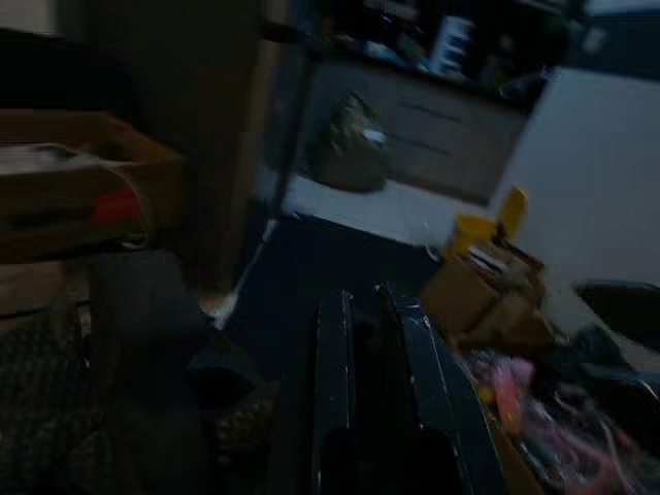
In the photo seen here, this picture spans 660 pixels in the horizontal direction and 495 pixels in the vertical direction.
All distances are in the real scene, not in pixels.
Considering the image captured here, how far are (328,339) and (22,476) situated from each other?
9.2 centimetres

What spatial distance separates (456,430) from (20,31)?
4.021 ft

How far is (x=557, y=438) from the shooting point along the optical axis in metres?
0.81

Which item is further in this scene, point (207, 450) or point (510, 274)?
point (510, 274)

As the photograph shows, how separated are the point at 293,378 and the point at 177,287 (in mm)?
77

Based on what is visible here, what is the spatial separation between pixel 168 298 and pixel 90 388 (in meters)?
0.03

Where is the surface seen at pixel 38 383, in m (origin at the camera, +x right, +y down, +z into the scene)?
(-0.085, 0.040, 0.120)

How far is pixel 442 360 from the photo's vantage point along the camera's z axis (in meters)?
0.07

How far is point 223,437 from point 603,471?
914 millimetres

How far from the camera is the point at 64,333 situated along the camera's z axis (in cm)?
13.5

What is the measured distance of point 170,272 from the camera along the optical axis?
141mm

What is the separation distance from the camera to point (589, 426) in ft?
2.77

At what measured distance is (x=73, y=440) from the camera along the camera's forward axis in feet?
0.35

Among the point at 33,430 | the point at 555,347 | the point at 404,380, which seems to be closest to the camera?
the point at 404,380

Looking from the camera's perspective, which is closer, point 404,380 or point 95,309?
point 404,380

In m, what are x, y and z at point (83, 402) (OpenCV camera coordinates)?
(-0.070, 0.044, 0.116)

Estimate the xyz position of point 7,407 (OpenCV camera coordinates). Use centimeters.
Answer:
(-8.8, 4.4, 11.3)

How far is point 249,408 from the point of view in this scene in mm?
96

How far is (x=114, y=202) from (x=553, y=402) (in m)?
1.01

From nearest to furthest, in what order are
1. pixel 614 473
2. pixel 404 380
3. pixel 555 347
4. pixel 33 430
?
pixel 404 380 < pixel 33 430 < pixel 614 473 < pixel 555 347

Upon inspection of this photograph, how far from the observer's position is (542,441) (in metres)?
0.81

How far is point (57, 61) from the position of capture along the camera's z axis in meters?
0.97

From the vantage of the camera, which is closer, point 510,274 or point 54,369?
point 54,369
